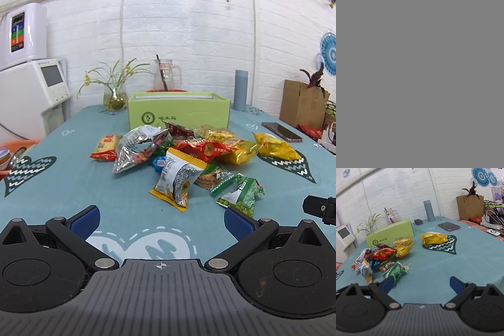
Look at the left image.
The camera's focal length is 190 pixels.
Range to the tabletop near 56,186?
Answer:
31 cm
Which is at a greater distance from the camera, the surface at 250,56 or the green snack bag near 243,198?
Answer:
The surface at 250,56
How far is the surface at 69,180 from me, looking through this camera?
Answer:
32 cm
Tell me the distance between the camera and the surface at 192,76.
Answer:
87 cm
Could you estimate how far the surface at 166,109 is from the camera?
Answer:
50 cm
Work out how far the surface at 178,187 is from the camera's viewpoint.
Answer:
26 cm
Guess how far the surface at 195,122 is from the lens.
Answer:
52 cm
